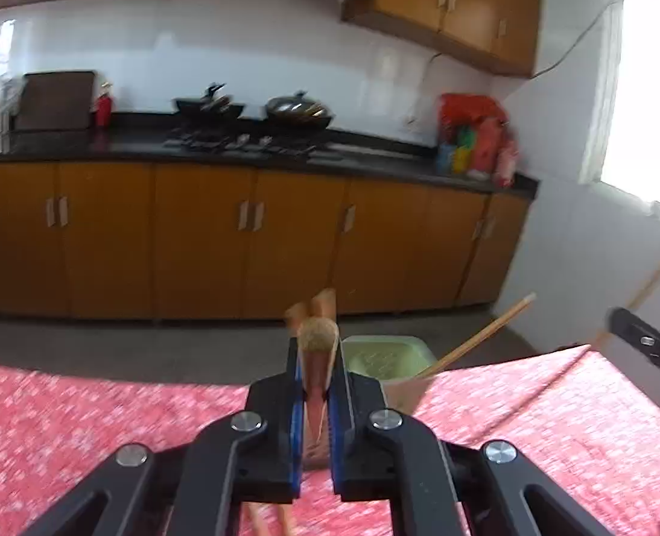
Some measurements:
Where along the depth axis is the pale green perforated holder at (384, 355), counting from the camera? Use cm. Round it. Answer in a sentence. In this image, the depth of the pale green perforated holder at (384, 355) is roughly 38 centimeters.
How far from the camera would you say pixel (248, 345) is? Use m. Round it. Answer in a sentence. The camera sees pixel (248, 345) at a depth of 1.53 meters.
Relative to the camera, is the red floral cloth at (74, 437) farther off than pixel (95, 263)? Nope
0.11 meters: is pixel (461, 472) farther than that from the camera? Nope
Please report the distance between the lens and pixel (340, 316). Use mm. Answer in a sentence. Relative to the camera, pixel (340, 316) sits at a depth of 1857 millimeters.
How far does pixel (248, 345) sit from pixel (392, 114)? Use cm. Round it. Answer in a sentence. The distance from pixel (392, 114) to pixel (248, 345) is 148 centimeters.
